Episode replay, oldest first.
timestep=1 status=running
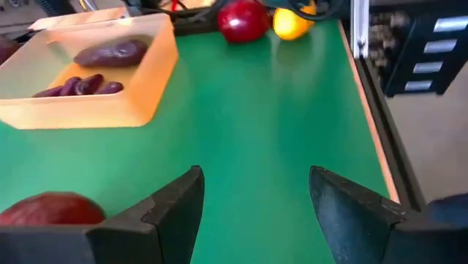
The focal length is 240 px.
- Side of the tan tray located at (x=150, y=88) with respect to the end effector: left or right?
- My answer: left.
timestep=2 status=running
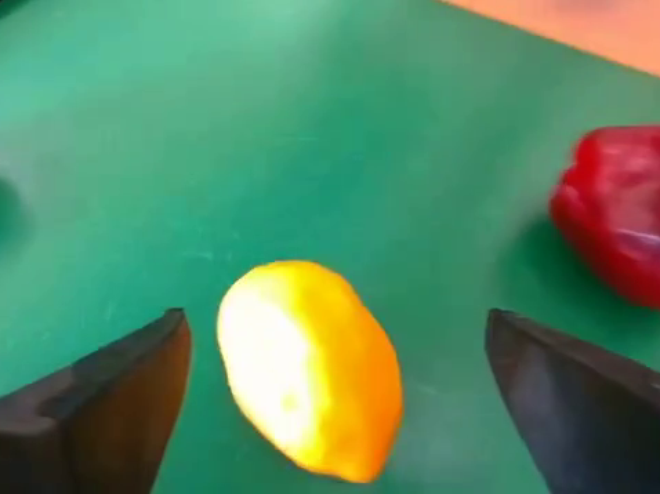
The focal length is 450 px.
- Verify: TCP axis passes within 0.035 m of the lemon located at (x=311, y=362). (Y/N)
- Y
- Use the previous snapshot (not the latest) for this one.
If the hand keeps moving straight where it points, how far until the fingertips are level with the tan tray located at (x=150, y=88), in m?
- Approx. 0.225 m.
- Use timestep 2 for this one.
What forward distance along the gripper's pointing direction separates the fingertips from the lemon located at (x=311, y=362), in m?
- 0.009 m in the pointing direction.
